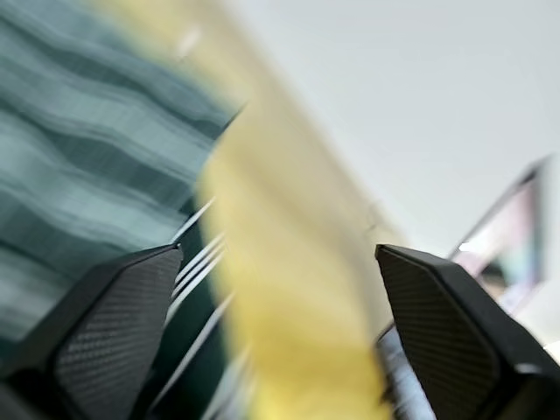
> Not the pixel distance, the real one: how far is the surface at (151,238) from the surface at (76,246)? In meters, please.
0.035 m
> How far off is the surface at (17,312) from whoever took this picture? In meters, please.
0.089 m
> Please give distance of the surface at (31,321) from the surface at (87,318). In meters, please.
0.060 m
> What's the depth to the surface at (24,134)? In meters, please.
0.120 m
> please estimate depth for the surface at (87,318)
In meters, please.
0.056 m
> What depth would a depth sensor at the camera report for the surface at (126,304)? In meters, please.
0.067 m
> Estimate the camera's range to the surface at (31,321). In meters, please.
0.091 m
